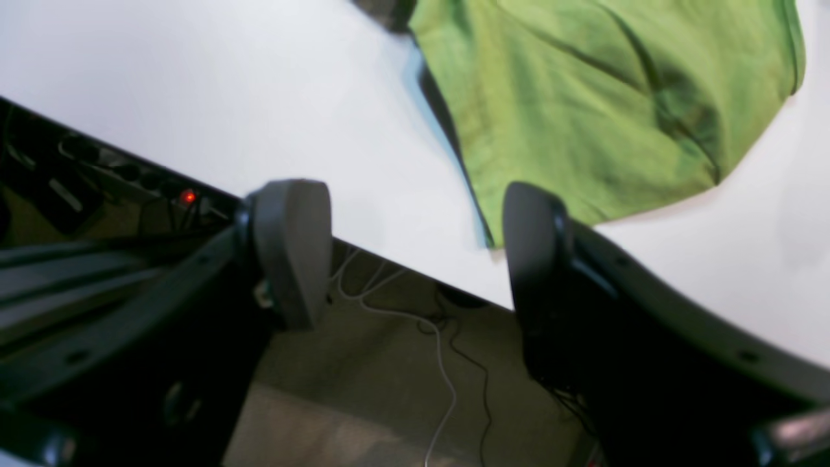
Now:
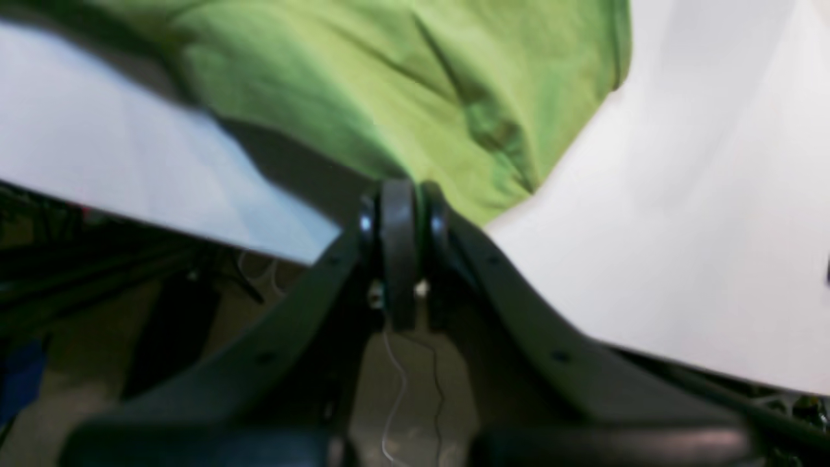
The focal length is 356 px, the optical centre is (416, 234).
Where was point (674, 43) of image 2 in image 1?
out of view
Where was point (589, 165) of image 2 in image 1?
[746, 213]
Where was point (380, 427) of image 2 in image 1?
[425, 445]
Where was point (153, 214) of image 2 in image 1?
[340, 230]
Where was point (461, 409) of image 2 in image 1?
[508, 437]
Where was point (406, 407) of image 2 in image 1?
[452, 427]
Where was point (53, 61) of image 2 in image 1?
[275, 90]
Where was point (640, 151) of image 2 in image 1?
[801, 201]
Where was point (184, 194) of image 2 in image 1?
[367, 214]
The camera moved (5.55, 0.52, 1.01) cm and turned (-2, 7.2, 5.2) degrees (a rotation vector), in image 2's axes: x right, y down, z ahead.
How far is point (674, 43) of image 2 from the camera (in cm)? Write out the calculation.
In image 1: out of view, so can't triangulate
Estimated depth ≈ 21.6 cm
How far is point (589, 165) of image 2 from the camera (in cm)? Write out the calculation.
In image 1: (746, 213)
Lens distortion: small
Corrected for the turn = (746, 213) rotated by (2, -7.2, -5.2) degrees = (669, 178)
Shift in x = 669 − 589 = 80 px
Pixels from centre = 669 − 416 = 253 px
Depth = (focal length × move right − pixels from centre × move ahead) / shift = (356 × 5.55 − 253 × 1.01) / 80 = (1975.8 − 255.53) / 80 = 1720.27 / 80 = 21.5 cm
